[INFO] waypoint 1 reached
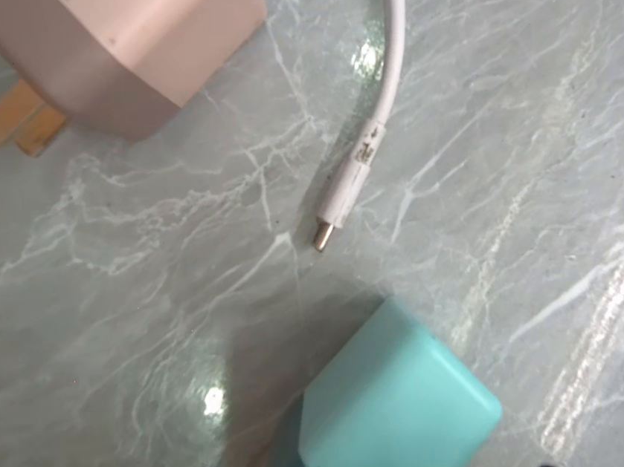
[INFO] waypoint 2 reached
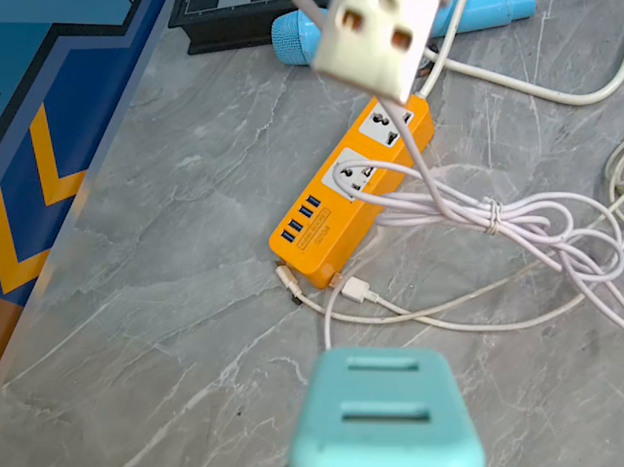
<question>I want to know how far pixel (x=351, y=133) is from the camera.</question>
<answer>15.6 in</answer>
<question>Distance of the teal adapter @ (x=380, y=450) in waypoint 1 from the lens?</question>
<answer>3.7 in</answer>
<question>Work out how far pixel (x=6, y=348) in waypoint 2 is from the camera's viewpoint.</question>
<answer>19.0 in</answer>
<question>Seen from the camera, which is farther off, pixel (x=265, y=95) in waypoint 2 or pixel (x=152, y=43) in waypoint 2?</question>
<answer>pixel (x=152, y=43) in waypoint 2</answer>
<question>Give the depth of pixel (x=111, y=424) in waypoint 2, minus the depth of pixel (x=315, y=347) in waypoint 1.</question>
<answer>10.8 in</answer>
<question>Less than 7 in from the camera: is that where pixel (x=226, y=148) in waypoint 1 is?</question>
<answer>yep</answer>
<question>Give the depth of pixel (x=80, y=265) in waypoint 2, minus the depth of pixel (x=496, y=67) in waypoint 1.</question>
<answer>14.0 in</answer>
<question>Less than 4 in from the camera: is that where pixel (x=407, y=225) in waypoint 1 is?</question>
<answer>nope</answer>
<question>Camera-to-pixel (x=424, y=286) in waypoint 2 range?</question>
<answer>14.1 in</answer>
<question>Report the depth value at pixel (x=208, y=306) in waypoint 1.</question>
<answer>5.3 in</answer>
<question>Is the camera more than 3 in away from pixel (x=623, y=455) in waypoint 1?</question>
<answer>yep</answer>
